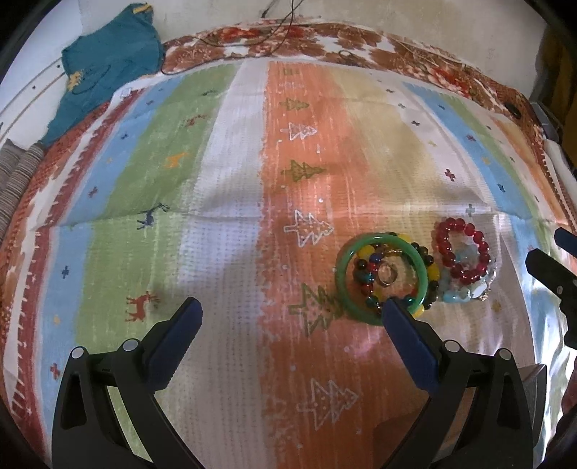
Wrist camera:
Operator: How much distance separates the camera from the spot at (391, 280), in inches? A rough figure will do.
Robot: About 6 in from the camera.
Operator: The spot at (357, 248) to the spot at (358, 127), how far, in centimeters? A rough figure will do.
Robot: It's about 18 cm.
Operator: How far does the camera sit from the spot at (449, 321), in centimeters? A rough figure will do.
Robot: Around 15 cm.
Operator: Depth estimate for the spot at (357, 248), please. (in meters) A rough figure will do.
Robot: It's about 0.17 m away.
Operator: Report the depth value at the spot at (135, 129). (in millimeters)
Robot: Somewhere near 253 mm.
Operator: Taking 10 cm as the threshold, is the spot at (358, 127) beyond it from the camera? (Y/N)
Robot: Y.
